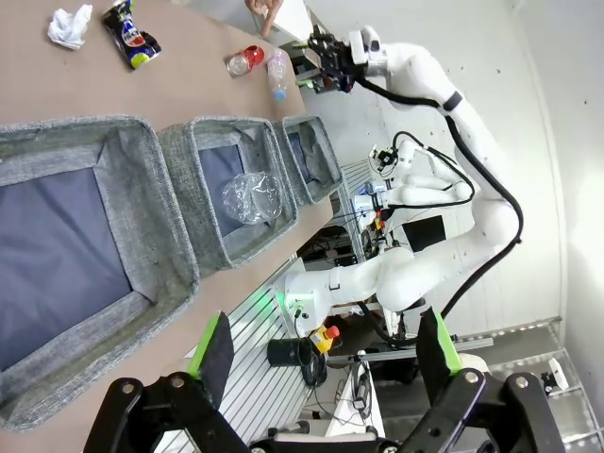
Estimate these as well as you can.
how far away is point column 456, row 327 from the camera in this shot
Answer in centimetres. Return JSON.
Answer:
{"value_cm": 373}
Distance of point column 399, row 114 from the lens (centimetres)? Return JSON.
Answer:
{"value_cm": 336}
Tell me if point column 45, row 417 is beyond 40cm from the camera. Return JSON.
Answer:
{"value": false}
Please report the distance between the lens and point column 285, row 423. Answer in centimetres. Return JSON.
Answer:
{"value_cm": 90}
the depth at point column 588, row 114 (centimetres)? Return JSON.
Answer:
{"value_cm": 198}
